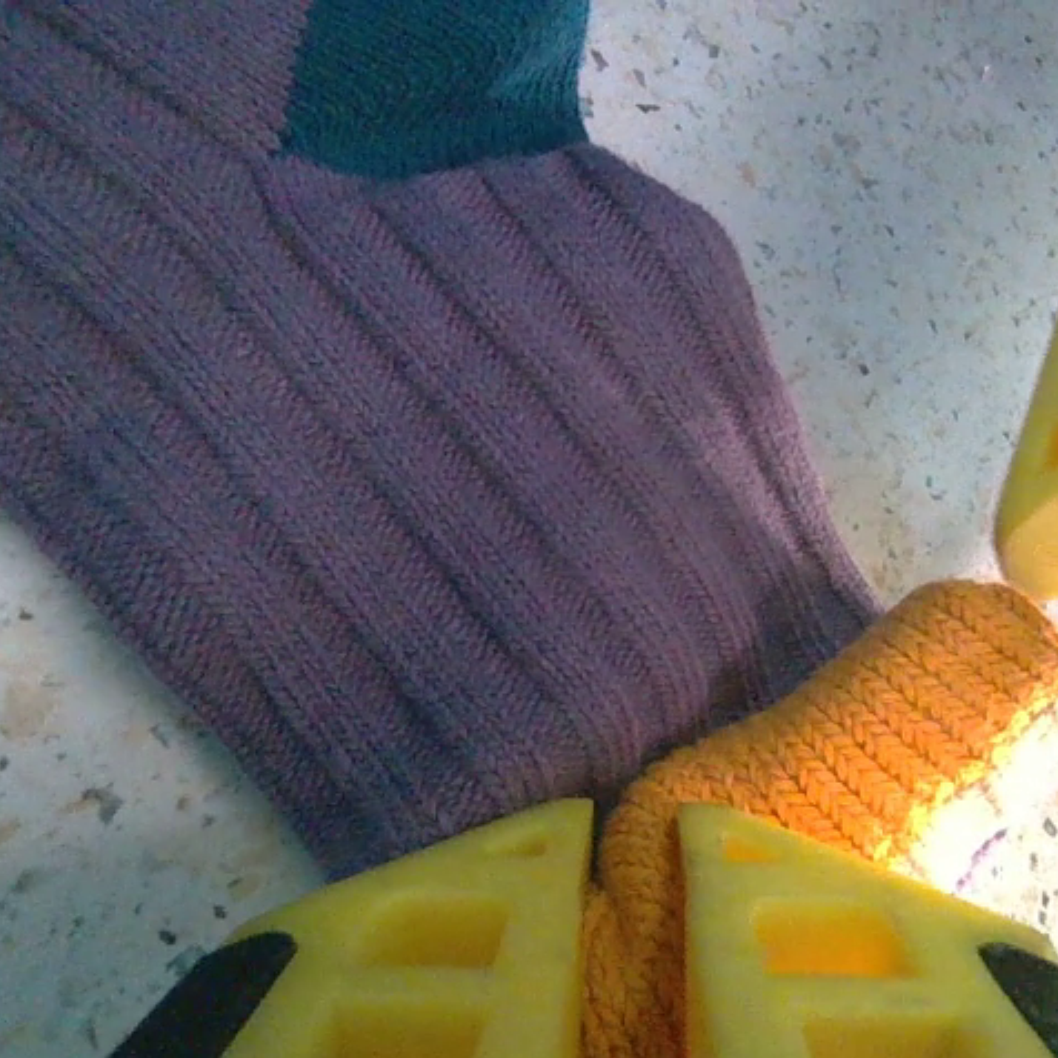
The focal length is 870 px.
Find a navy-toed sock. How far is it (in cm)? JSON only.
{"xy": [401, 445], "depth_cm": 9.5}
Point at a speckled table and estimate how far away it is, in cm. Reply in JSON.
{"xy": [979, 201], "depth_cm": 17.2}
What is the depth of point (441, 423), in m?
0.097
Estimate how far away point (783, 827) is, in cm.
8.1
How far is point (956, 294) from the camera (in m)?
0.162
